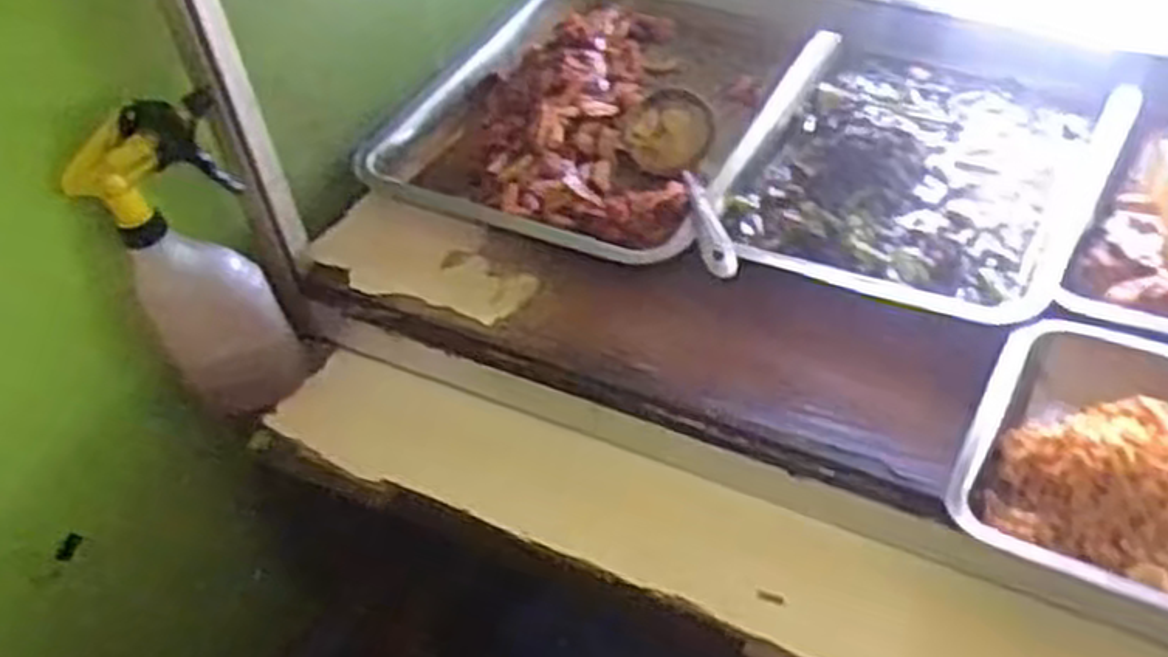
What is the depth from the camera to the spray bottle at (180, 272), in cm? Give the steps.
Opposite edges: (121, 104), (244, 417)
Actual size across the line of sight ≈ 23.4 cm
Apparent size = √((244 - 121)² + (417 - 104)²) = 336 px
Focal length ≈ 1140 px
Depth = focal length · actual size / apparent size = 1140 · 23.4 / 336 = 79.4 cm
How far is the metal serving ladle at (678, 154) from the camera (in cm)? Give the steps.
Opposite edges: (679, 88), (713, 277)
Actual size across the line of sight ≈ 14.2 cm
Apparent size = √((713 - 679)² + (277 - 88)²) = 192 px
Depth = focal length · actual size / apparent size = 1140 · 14.2 / 192 = 84.3 cm
